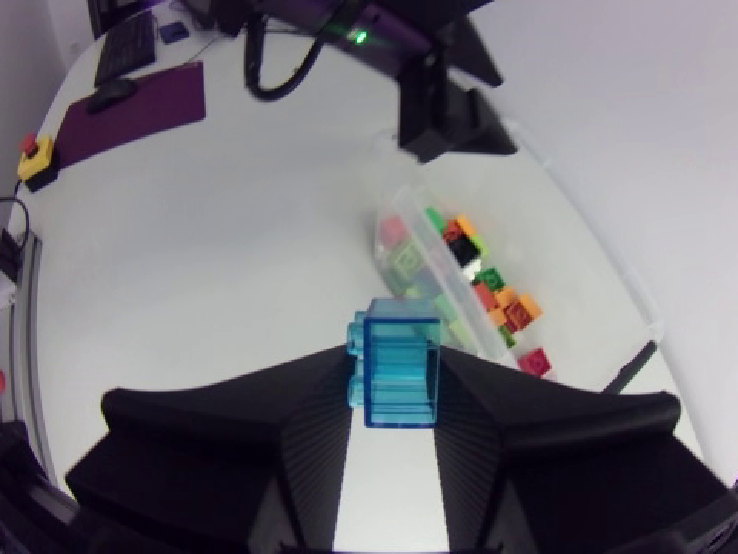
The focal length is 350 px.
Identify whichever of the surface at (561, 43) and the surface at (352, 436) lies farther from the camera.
The more distant is the surface at (561, 43).

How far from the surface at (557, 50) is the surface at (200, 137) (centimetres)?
They're about 63.7 centimetres apart.

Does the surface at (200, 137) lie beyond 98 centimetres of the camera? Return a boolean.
False

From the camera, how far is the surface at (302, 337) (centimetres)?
Roughly 37.5 centimetres from the viewpoint.

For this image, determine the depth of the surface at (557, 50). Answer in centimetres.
Its depth is about 45.8 centimetres.

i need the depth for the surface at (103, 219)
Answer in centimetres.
Estimated at 39.9 centimetres.

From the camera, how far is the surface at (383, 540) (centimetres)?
Around 28.1 centimetres.

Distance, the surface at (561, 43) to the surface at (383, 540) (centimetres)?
About 76.6 centimetres, straight-line.

